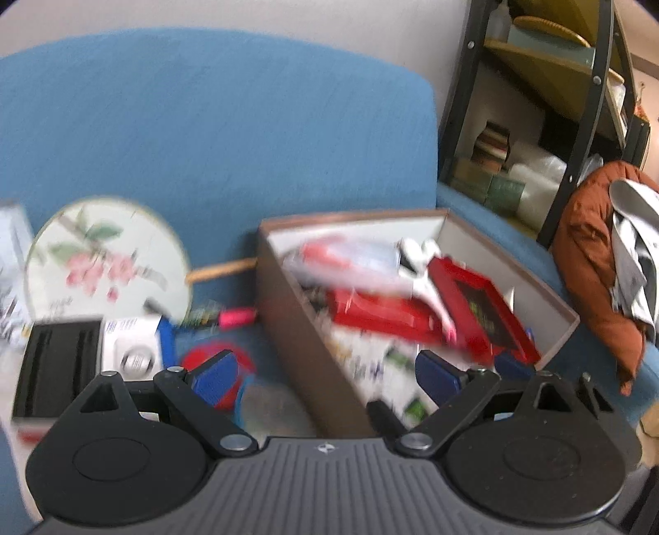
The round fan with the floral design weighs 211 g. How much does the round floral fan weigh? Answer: The round floral fan weighs 211 g.
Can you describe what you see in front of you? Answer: Beyond your black gripper is a blue couch holding a box of assorted items, a round fan with pink flowers and other small things, with a shelf and an orange-brown jacket to the right.
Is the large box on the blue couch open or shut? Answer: Open
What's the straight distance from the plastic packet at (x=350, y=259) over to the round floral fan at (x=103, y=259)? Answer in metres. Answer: ~0.244 meters
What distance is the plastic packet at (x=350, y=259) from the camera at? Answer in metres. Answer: ~0.265 meters
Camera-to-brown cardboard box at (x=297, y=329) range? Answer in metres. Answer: ~0.239 meters
